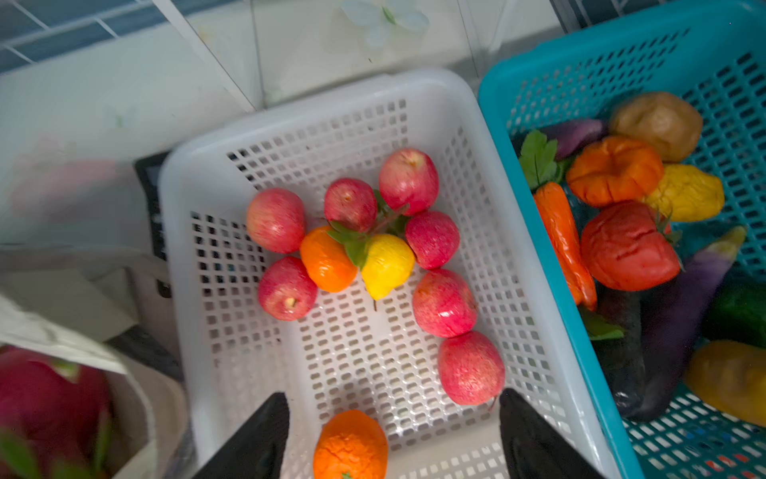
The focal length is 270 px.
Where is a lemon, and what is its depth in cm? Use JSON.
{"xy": [387, 265], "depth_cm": 25.1}
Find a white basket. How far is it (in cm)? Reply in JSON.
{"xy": [290, 107], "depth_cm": 22.6}
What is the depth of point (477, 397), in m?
0.224
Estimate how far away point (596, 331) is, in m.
0.244
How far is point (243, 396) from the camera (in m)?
0.216
